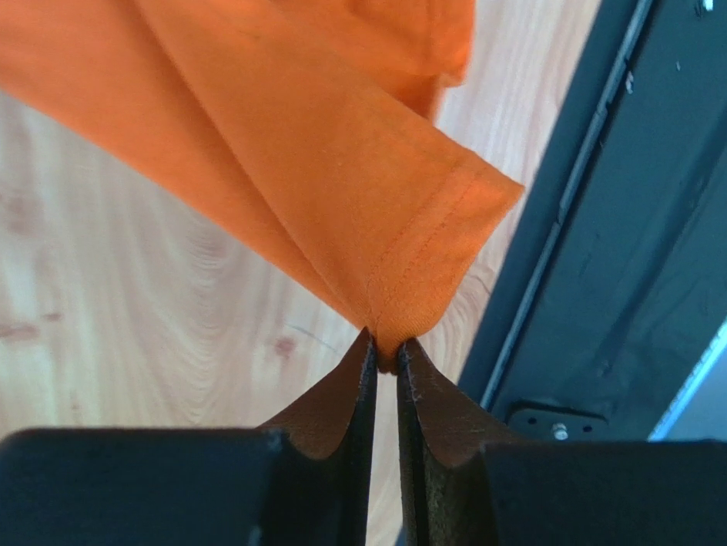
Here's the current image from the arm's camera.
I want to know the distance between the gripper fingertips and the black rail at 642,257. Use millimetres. Approximately 200 millimetres.
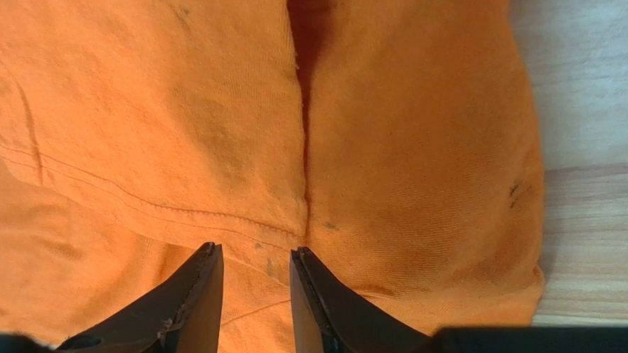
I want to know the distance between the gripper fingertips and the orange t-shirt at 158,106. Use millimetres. Approximately 56 millimetres.
